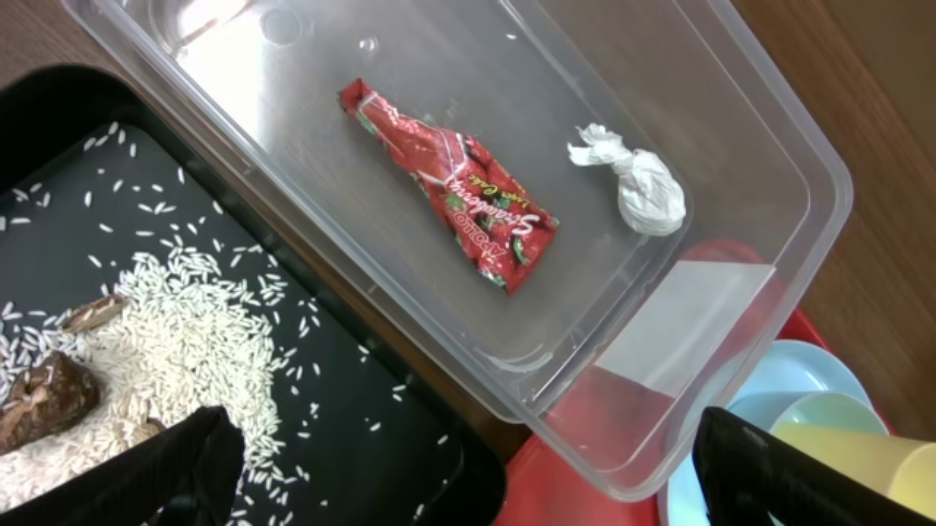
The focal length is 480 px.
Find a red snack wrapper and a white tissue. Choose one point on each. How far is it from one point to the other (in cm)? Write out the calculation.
Red snack wrapper: pixel (502, 227), depth: about 26.0 cm
White tissue: pixel (651, 199), depth: about 27.3 cm
Difference in the image plane: about 8.9 cm
Depth difference = 27.3 - 26.0 = 1.3 cm
Straight-line distance = sqrt(difference in the image plane^2 + depth difference^2) = sqrt(8.9^2 + 1.3^2) = 9.0 cm
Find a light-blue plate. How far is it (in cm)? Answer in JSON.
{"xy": [797, 367], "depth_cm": 32.7}
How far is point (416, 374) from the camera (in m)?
0.254
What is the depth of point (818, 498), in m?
0.062
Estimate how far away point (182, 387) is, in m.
0.223
